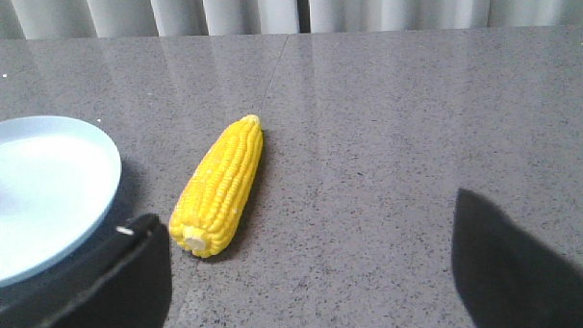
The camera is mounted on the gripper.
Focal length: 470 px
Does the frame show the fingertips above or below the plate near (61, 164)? Below
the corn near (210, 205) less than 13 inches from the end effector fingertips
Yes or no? Yes
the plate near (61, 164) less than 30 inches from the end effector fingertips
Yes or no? Yes
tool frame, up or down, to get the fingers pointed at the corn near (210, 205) Down
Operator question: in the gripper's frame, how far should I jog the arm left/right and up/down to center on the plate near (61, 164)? 9.9 inches left; 5.7 inches down
